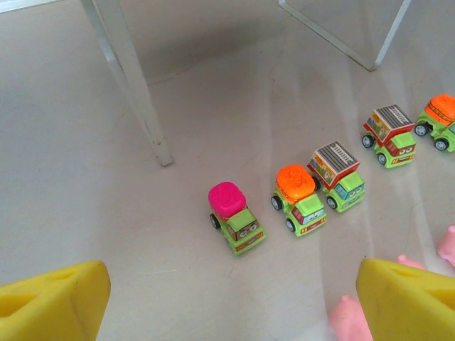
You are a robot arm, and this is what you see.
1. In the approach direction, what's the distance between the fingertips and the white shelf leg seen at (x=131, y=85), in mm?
That'd be 132 mm.
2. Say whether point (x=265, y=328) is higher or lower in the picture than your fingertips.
Point (x=265, y=328) is lower in the picture.
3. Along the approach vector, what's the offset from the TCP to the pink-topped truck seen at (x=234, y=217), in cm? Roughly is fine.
About 10 cm, forward only.
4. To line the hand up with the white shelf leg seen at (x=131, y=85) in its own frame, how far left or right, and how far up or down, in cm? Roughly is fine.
It's 7 cm to the left and 4 cm up in the gripper's frame.
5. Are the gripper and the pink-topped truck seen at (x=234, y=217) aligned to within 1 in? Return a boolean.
false
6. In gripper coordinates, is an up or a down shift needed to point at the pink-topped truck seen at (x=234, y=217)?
Move the gripper down.
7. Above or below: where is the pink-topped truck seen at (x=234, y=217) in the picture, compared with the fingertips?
In the picture, the pink-topped truck seen at (x=234, y=217) is above the fingertips.
